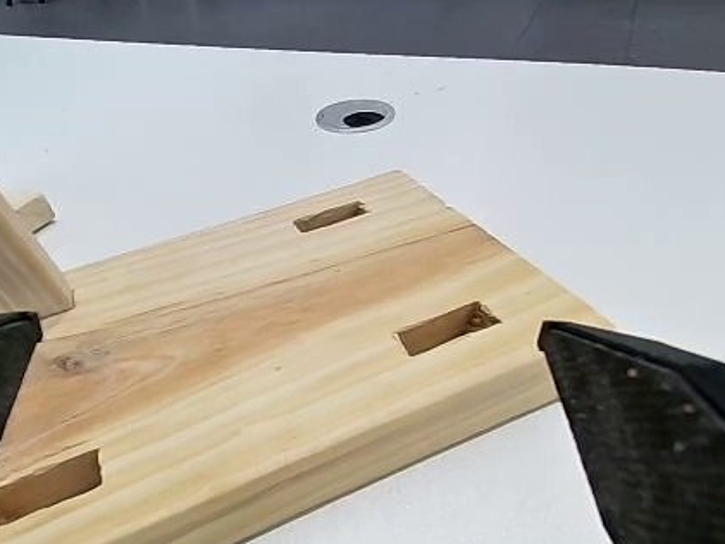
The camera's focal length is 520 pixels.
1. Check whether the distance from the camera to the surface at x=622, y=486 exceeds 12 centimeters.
No
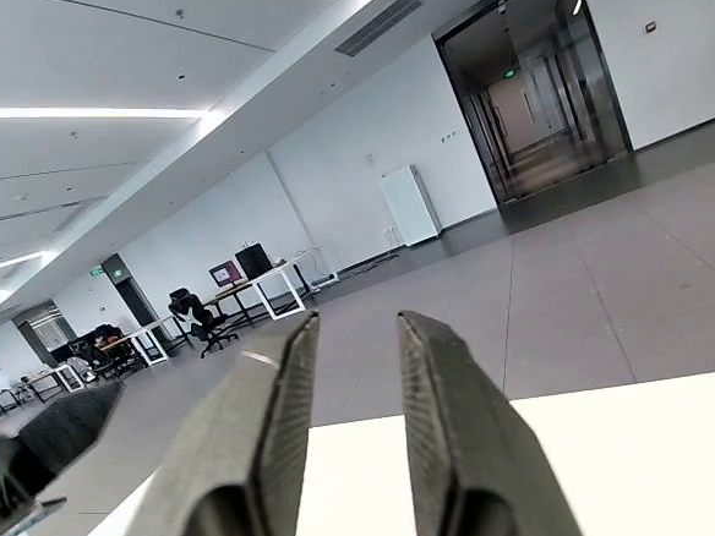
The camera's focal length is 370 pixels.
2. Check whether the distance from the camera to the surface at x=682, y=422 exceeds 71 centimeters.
No
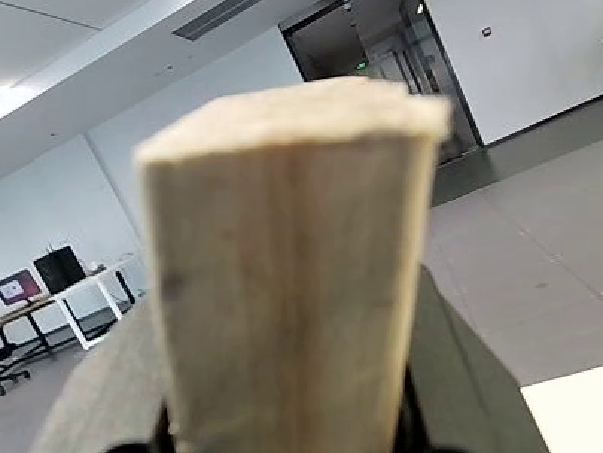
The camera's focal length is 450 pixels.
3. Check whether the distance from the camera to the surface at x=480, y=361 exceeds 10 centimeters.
No
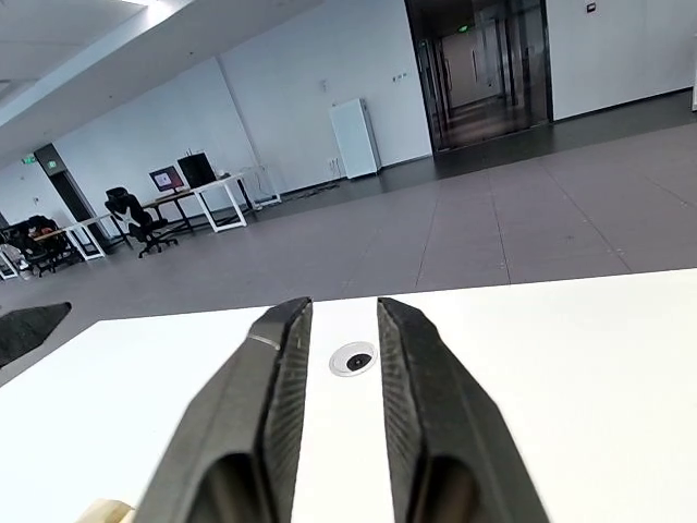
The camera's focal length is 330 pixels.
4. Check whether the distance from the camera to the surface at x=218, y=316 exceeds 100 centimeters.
No
